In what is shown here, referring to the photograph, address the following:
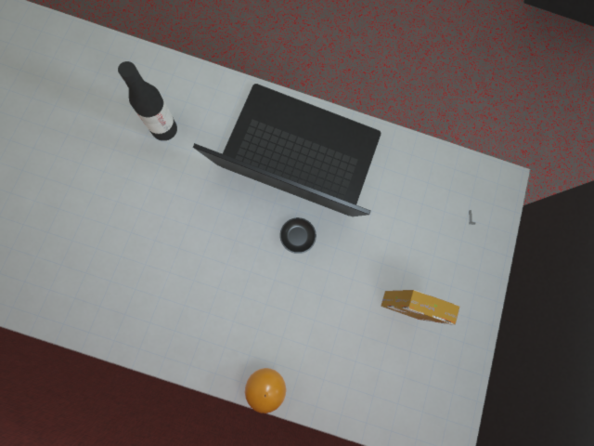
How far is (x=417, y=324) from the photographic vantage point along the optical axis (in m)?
0.818

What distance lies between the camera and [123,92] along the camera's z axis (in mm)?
871

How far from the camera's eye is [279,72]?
1.792 metres

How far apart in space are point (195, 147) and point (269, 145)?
24.7 centimetres

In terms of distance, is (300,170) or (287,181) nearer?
(287,181)

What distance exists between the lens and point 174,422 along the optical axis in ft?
3.093

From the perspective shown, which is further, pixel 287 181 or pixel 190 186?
pixel 190 186

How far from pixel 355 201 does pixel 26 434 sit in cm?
78.0

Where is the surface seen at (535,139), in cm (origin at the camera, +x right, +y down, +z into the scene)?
(116.9, -40.6, 182.5)

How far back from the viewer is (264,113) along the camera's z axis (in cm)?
87.3

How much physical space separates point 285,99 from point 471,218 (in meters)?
0.516

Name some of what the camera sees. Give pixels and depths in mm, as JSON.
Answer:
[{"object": "box", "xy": [420, 306], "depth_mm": 658}, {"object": "laptop", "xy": [300, 150], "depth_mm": 863}, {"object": "bottle", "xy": [148, 103], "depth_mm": 707}, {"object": "bowl", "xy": [298, 235], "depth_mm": 832}]

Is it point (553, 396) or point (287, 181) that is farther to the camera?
point (553, 396)

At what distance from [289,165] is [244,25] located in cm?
130.5

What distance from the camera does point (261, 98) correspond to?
88.0cm

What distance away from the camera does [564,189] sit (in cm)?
178.5

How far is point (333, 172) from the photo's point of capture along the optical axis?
85.7cm

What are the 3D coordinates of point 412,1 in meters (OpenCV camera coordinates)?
(0.596, -1.143, 1.926)
